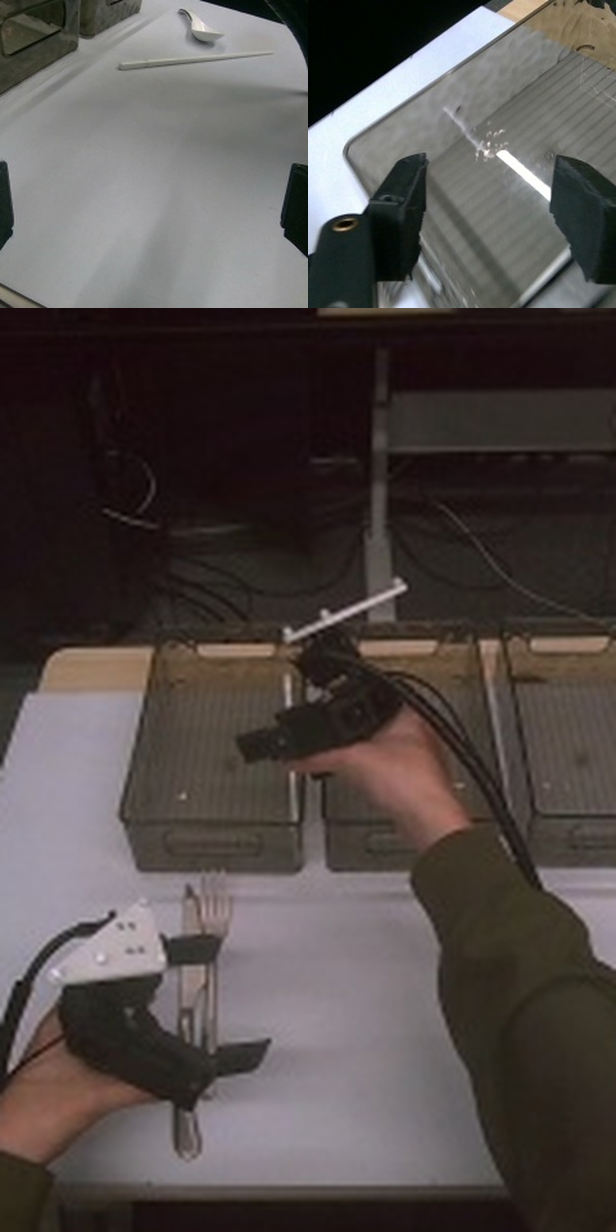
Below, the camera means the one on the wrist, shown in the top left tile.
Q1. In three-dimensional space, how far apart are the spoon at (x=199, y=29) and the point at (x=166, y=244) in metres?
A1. about 0.321 m

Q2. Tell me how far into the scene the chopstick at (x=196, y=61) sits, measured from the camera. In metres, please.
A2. about 0.352 m

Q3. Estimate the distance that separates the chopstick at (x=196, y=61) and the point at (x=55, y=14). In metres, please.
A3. about 0.173 m

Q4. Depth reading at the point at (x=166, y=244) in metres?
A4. about 0.170 m

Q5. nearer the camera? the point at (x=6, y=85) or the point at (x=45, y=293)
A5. the point at (x=45, y=293)

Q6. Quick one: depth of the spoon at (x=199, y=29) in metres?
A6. about 0.393 m

